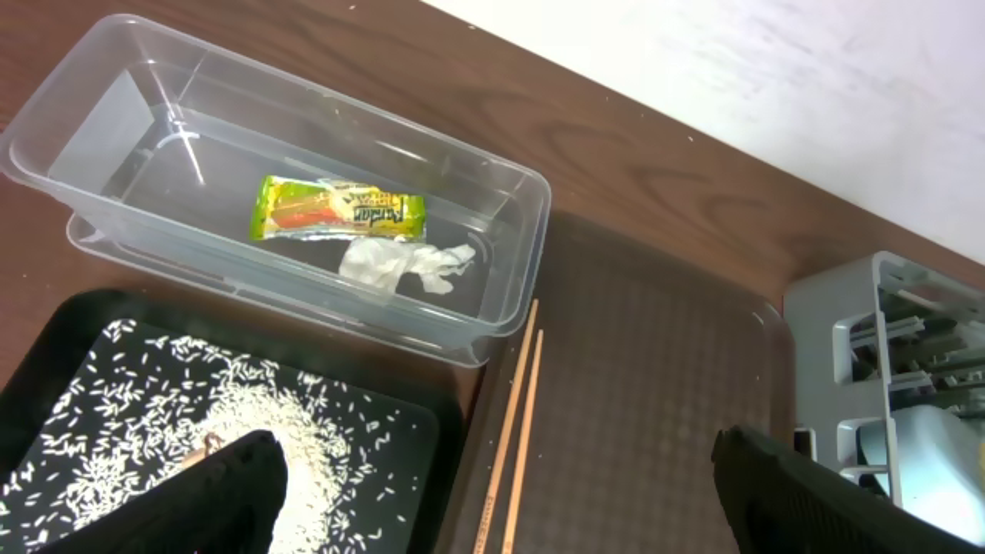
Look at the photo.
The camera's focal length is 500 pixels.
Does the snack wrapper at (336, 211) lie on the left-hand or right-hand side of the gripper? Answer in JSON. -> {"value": "left"}
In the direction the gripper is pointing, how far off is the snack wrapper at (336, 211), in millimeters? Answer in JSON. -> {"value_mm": 322}
